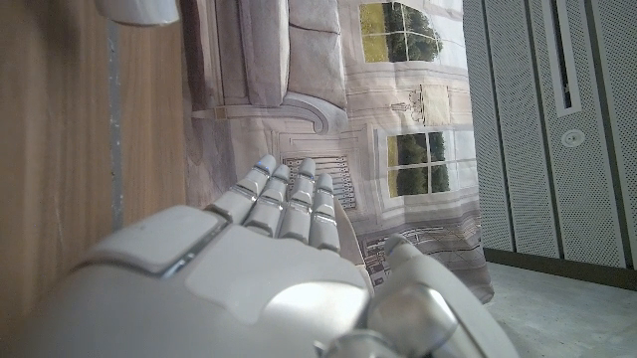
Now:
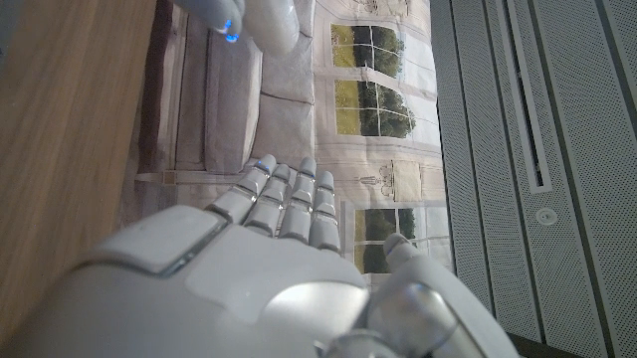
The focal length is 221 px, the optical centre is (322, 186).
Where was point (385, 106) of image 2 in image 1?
[412, 29]
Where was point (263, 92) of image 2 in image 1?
[291, 24]
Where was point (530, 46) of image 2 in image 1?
out of view
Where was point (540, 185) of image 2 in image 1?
[568, 106]
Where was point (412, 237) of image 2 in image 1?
[442, 159]
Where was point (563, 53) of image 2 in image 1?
out of view
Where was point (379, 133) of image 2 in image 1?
[407, 58]
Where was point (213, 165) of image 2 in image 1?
[257, 99]
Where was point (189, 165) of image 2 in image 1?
[236, 100]
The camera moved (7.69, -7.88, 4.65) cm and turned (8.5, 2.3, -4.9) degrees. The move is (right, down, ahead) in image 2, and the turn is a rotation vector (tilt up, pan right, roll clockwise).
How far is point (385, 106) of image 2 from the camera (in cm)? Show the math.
In image 1: (412, 29)
Lens distortion: small, but non-square pixels can throw off triangulation
Depth ≈ 66.0 cm
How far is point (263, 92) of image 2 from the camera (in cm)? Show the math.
In image 1: (291, 24)
Lens distortion: small, but non-square pixels can throw off triangulation
Depth ≈ 55.5 cm
